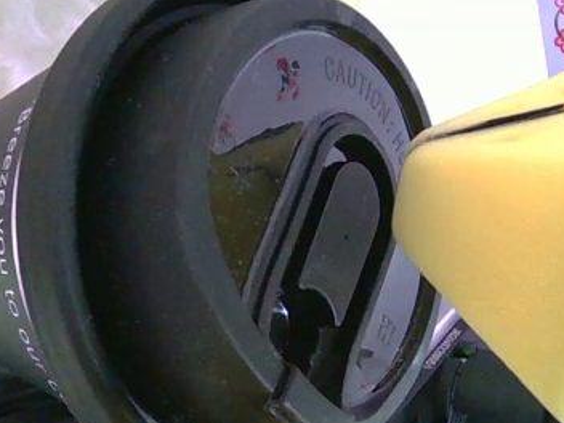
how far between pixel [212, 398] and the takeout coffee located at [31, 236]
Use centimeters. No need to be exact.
3 cm
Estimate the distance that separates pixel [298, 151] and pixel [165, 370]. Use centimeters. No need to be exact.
4 cm
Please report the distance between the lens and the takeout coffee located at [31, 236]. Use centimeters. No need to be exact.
8 cm
